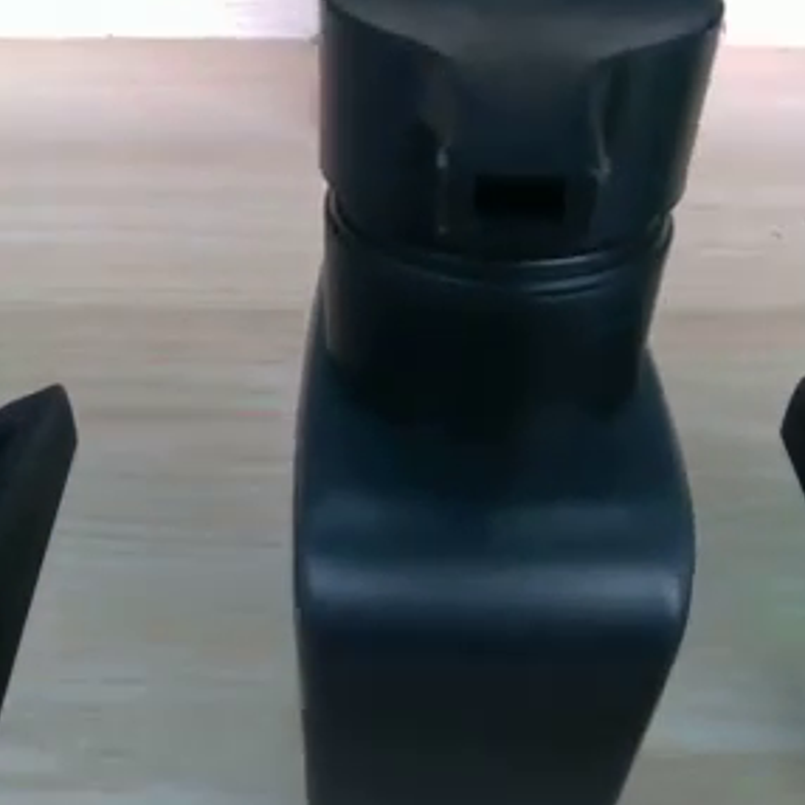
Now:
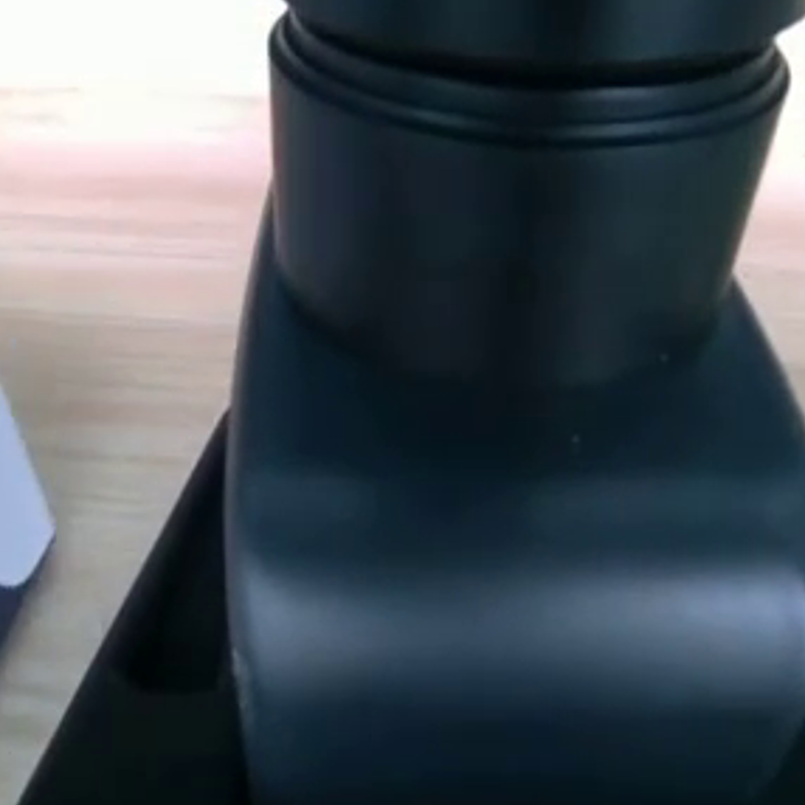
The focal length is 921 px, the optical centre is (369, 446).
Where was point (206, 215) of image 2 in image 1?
[57, 177]
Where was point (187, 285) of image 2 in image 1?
[45, 263]
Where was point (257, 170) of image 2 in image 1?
[115, 123]
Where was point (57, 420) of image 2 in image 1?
out of view
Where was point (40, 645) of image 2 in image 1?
out of view
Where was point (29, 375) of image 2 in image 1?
out of view
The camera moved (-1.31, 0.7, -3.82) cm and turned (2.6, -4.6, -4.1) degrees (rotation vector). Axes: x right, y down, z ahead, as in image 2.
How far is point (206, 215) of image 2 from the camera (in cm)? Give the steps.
Same point in image 1: (57, 177)
Lens distortion: small
With the camera's turn undone = (57, 177) rotated by (-2.6, 4.6, 4.1) degrees = (158, 209)
Disparity in x = 158 − 206 = -48 px
Pixels from centre = 158 − 369 = -211 px
Depth = (focal length × move right − pixels from centre × move ahead) ÷ disparity = (921 × (-1.31) − (-211) × (-3.82)) ÷ (-48) = (-1206.51 − 806.02) ÷ (-48) = -2012.53 ÷ (-48) = 41.9 cm
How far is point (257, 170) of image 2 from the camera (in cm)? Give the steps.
Same point in image 1: (115, 123)
Lens distortion: small
With the camera's turn undone = (115, 123) rotated by (-2.6, 4.6, 4.1) degrees = (217, 160)
Disparity in x = 217 − 257 = -40 px
Pixels from centre = 217 − 369 = -152 px
Depth = (focal length × move right − pixels from centre × move ahead) ÷ disparity = (921 × (-1.31) − (-152) × (-3.82)) ÷ (-40) = (-1206.51 − 580.64) ÷ (-40) = -1787.15 ÷ (-40) = 44.7 cm
